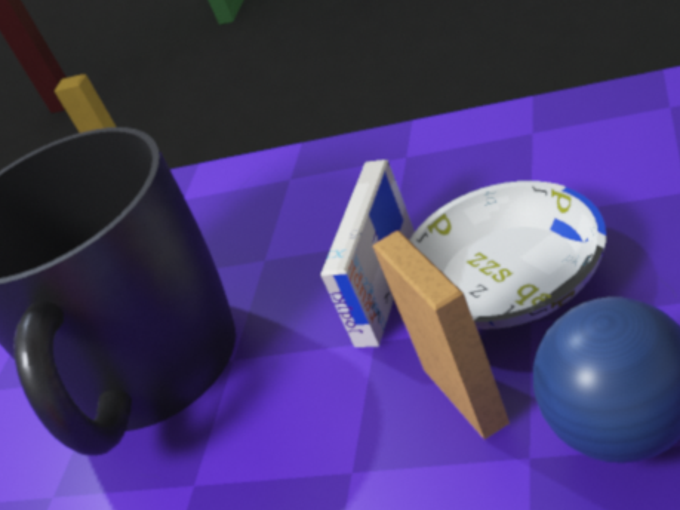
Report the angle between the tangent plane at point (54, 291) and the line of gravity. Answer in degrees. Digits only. 0
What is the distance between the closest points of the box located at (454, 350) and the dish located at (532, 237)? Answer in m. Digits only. 0.003
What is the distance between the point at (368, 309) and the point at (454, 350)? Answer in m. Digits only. 0.060
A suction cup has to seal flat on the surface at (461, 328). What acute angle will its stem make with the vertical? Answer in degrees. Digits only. 90
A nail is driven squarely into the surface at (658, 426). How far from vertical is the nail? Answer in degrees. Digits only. 83
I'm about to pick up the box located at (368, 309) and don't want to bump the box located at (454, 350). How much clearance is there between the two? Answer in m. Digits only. 0.020
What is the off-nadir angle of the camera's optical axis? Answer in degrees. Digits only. 53
